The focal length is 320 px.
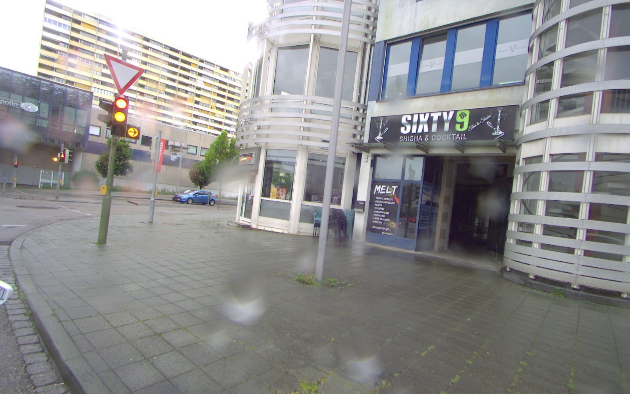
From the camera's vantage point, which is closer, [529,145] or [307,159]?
[529,145]

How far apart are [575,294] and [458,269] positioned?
2337mm

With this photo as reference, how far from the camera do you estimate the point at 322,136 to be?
1193 centimetres

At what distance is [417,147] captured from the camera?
9.59m

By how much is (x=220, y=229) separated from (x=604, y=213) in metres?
12.5

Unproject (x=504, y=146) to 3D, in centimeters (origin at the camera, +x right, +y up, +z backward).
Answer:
(496, 150, -857)

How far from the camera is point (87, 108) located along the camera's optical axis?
40.9m

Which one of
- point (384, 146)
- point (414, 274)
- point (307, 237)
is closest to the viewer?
point (414, 274)

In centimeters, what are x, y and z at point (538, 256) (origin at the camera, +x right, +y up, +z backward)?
(457, -101, -667)

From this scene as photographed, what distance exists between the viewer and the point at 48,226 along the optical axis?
29.0ft

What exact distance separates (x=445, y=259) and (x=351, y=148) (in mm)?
5114

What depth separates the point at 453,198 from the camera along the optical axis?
12497 millimetres

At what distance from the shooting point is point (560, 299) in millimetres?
6143

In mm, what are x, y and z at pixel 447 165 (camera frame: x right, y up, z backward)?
(4765, 1399, -11761)

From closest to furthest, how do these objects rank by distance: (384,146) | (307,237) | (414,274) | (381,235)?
(414,274), (384,146), (381,235), (307,237)

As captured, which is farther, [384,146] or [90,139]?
[90,139]

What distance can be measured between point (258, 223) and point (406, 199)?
233 inches

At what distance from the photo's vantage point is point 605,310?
5.62 m

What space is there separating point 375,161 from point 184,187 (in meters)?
51.4

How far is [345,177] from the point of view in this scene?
12.5 m

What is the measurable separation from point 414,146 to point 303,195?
444 centimetres

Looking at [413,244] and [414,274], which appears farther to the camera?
[413,244]

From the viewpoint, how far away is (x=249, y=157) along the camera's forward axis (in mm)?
13480
